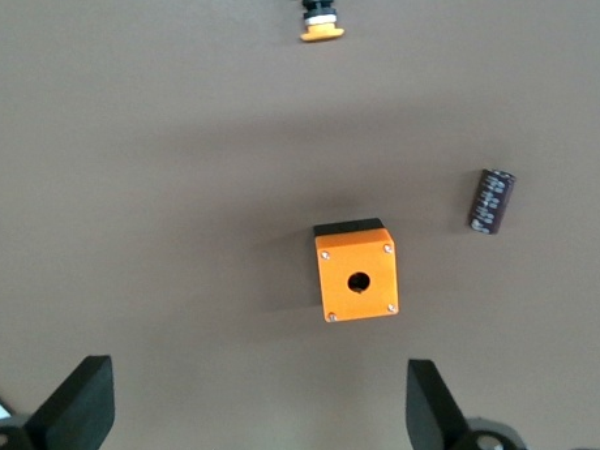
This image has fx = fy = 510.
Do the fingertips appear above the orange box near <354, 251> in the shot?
No.
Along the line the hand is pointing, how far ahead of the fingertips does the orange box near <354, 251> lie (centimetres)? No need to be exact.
30 cm in the pointing direction.
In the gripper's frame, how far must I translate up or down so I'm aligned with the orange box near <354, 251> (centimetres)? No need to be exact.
It's 3 cm down in the gripper's frame.
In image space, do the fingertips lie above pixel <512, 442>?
Yes.
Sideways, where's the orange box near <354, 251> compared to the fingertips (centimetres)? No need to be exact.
Should be 7 cm right.
